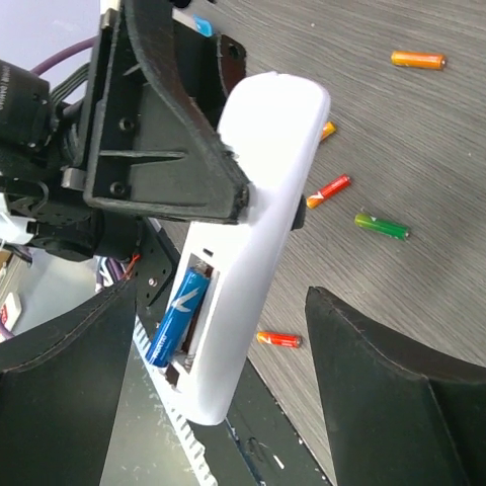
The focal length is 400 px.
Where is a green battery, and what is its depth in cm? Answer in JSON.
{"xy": [395, 230], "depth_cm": 29.9}
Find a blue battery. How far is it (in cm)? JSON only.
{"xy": [179, 314], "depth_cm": 16.0}
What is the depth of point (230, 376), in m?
0.16
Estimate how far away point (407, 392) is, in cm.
6.6
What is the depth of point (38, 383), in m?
0.07
